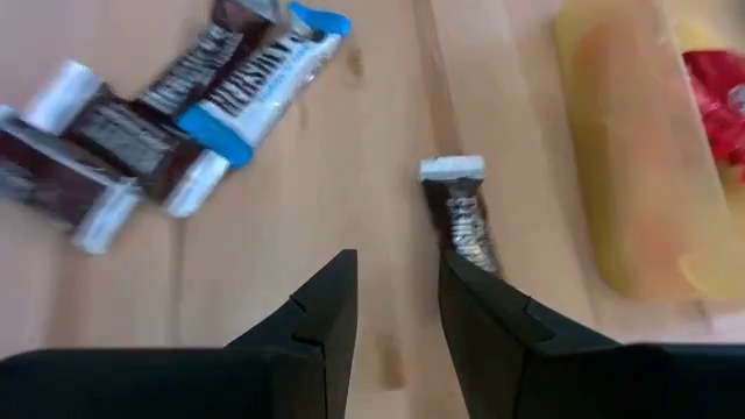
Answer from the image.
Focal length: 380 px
In the approach direction, what's the distance between the fingertips and the dark brown candy bar at pixel (58, 179)? Round it. Tell me briefly. Roughly 0.04 m.
In the photo, does the dark brown candy bar at pixel (58, 179) appear to the left of the hand? yes
